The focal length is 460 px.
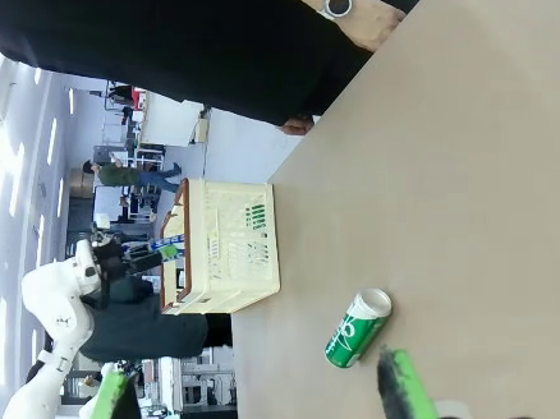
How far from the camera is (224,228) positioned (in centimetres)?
96.6

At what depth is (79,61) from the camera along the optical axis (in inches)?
27.72

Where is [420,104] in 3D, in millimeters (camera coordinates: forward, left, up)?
(577, -182, 139)

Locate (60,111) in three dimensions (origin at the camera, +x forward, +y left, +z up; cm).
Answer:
(502.6, 259.7, 120.4)

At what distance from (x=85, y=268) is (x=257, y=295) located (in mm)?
376

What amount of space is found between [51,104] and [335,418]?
17.687 ft

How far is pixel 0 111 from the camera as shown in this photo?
3.803m

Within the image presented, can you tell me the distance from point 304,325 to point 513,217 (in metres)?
0.514

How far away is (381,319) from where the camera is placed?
0.588m

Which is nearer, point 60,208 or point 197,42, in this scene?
point 197,42

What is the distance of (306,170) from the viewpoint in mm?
890

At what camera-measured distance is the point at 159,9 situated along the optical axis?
63.6 cm

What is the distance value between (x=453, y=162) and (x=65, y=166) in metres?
5.292

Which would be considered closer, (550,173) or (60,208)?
(550,173)

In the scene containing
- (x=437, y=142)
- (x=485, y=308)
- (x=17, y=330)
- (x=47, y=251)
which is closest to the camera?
(x=485, y=308)

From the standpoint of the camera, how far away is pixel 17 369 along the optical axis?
4.038 meters

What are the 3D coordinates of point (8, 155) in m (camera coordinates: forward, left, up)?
(4.042, 2.688, 0.582)

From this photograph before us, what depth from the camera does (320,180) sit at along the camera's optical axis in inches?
32.82

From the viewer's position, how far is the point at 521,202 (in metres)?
0.419

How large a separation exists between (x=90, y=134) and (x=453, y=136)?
5331mm

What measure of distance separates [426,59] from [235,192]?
0.550 m

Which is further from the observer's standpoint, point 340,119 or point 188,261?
point 188,261

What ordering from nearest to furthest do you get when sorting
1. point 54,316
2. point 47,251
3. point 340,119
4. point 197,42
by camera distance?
point 197,42 → point 340,119 → point 54,316 → point 47,251
